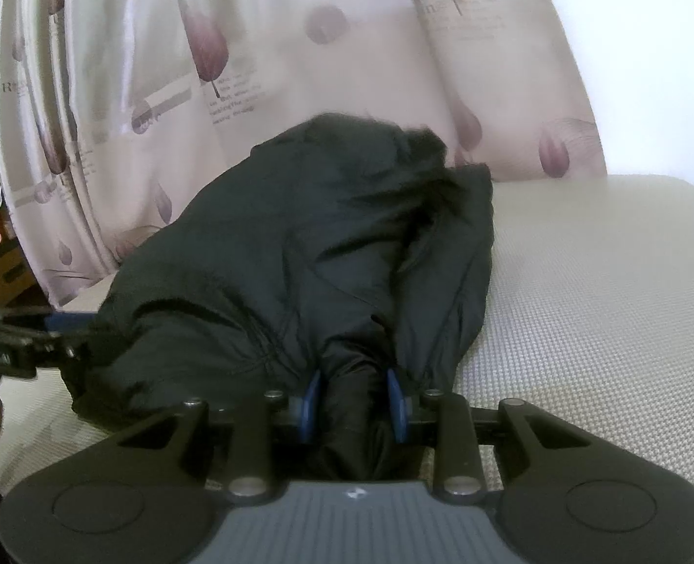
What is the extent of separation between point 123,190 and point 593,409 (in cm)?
89.4

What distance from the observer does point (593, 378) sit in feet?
0.497

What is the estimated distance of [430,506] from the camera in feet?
0.166

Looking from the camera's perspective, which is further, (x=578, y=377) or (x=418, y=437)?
(x=578, y=377)

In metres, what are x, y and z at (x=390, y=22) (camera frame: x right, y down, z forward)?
(0.066, -0.404, 0.453)

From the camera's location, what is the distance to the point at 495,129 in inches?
18.54

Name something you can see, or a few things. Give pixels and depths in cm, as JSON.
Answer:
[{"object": "mattress", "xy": [604, 309], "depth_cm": 19.3}]

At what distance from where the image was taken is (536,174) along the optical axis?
1.619ft

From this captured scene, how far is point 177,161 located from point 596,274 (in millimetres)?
754

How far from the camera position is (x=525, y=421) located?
7.1 centimetres

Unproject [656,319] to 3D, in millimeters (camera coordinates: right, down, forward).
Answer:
(194, 23, 164)

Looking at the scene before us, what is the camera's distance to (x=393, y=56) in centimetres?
48.2

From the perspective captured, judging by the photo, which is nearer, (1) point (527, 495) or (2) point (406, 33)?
(1) point (527, 495)

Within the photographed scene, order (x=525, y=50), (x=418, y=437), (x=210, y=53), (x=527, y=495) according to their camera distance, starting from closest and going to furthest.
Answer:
(x=527, y=495)
(x=418, y=437)
(x=525, y=50)
(x=210, y=53)

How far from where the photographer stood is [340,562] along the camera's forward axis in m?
0.038

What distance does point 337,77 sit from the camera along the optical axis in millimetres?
521

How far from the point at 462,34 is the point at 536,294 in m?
0.396

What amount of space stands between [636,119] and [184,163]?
2.757 ft
